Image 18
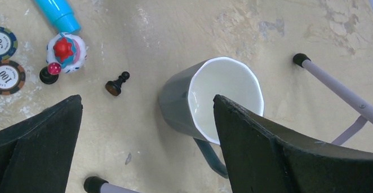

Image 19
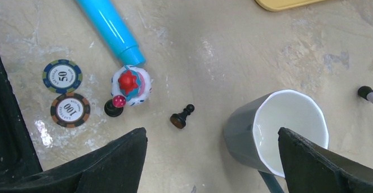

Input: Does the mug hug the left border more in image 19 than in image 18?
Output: no
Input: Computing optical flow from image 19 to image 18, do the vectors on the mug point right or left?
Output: left
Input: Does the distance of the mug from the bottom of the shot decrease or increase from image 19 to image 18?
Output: increase
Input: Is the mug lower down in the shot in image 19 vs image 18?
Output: yes
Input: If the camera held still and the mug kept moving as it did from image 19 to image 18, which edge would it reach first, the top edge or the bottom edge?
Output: the top edge
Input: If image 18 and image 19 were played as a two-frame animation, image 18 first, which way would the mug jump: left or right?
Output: right
